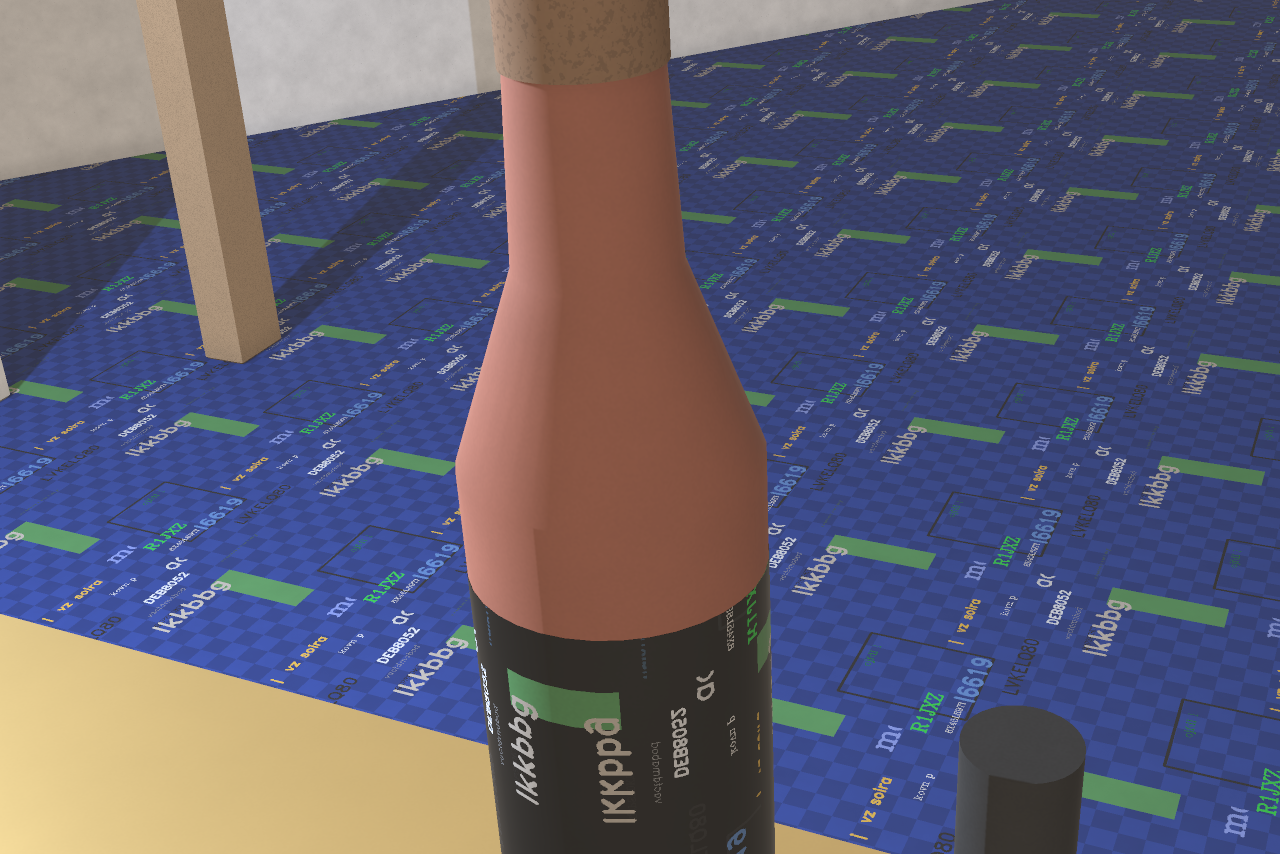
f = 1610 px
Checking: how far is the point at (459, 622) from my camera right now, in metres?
Approximately 1.75 m

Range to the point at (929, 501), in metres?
Approximately 1.92 m

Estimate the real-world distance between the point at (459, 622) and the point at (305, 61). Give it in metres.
Approximately 1.99 m

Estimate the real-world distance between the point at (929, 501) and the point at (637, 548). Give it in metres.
Approximately 1.67 m

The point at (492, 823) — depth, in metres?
Approximately 0.42 m

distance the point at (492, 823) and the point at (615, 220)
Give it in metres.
Approximately 0.21 m

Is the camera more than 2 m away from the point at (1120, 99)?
Yes

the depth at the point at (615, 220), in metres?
Approximately 0.27 m

